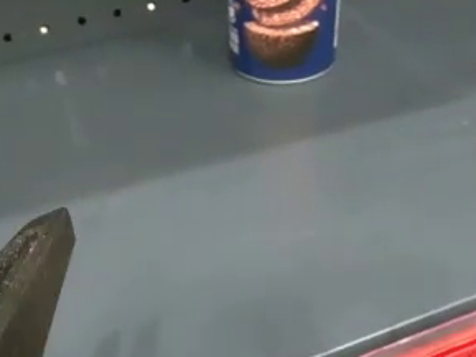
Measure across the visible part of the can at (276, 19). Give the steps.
Actual size ≈ 5.9 cm
Opposite edges: (229, 19), (336, 19)
Size in pixels = 336 − 229 = 107 px
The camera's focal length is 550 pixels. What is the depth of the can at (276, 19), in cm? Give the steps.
Distance = focal length × actual size ÷ size in pixels = 550 × 5.9 ÷ 107 = 30.3 cm
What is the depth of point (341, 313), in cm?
20.8
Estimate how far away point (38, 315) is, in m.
0.106
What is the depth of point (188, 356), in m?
0.198
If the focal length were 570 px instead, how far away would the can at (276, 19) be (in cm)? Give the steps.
Distance = focal length × actual size ÷ size in pixels = 570 × 5.9 ÷ 107 = 31.4 cm
